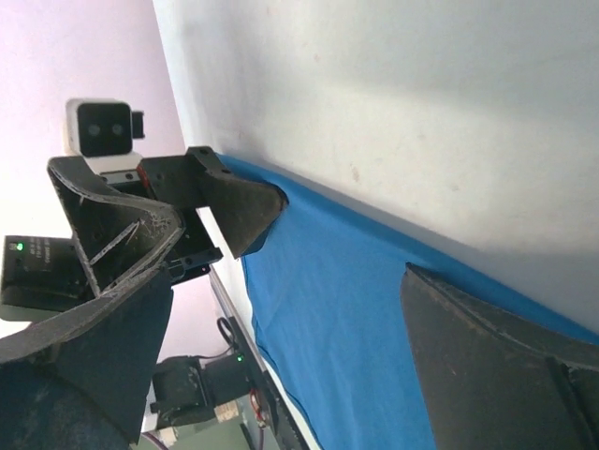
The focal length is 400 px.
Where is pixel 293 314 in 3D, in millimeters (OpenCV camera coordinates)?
(-5, 72, 324)

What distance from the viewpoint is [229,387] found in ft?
1.856

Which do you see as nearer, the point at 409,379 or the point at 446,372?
the point at 446,372

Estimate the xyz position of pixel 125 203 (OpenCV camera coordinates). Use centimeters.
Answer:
(-9.9, -1.2, 22.6)

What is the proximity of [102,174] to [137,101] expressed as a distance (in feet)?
1.508

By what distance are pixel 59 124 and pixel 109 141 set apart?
43.5cm

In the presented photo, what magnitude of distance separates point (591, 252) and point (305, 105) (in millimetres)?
143

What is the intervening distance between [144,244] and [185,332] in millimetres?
747

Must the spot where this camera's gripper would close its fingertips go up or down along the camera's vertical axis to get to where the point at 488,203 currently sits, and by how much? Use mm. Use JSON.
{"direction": "up", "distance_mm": 23}

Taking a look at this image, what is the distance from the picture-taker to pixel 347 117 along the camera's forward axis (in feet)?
0.542

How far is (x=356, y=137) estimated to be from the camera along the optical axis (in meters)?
0.164

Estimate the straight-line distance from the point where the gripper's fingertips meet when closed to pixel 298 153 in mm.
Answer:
95

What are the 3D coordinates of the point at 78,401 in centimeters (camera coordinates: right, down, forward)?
(-4.6, 3.6, 8.2)

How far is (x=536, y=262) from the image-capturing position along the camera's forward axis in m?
0.100

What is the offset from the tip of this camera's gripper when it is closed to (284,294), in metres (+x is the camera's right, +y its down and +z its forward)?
(-0.008, 0.041, 0.188)

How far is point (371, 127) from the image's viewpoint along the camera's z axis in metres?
0.151

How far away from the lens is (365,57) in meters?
0.143

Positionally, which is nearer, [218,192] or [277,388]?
[218,192]

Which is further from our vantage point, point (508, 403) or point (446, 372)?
point (446, 372)

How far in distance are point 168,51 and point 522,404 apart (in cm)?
63.0

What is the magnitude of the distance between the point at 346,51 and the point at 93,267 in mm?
188

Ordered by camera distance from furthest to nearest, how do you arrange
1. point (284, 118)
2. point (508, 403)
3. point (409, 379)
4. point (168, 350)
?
point (168, 350), point (284, 118), point (409, 379), point (508, 403)

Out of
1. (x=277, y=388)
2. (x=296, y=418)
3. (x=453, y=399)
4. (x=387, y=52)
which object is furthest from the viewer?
(x=277, y=388)

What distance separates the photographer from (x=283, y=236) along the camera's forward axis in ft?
0.958

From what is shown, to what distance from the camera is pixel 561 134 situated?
0.284 ft

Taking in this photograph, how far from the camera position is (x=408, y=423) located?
7.33 inches

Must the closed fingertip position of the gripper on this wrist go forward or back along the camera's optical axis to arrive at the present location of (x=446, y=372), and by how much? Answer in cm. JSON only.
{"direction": "back", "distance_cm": 4.1}
